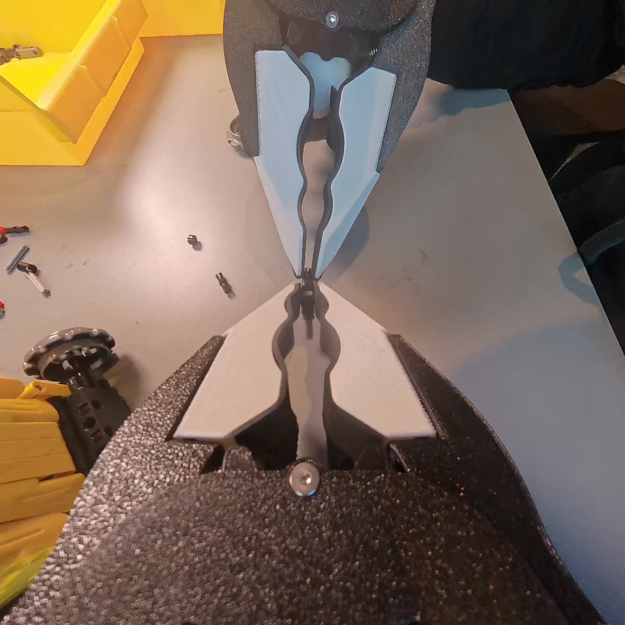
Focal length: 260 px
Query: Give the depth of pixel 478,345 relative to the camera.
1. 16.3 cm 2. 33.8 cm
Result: 1
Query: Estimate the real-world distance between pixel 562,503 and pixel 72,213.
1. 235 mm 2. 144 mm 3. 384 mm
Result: 3
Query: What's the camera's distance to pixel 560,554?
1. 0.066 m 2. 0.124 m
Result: 2
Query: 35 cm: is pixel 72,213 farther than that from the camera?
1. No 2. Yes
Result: 1
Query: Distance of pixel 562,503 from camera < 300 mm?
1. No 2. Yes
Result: 2
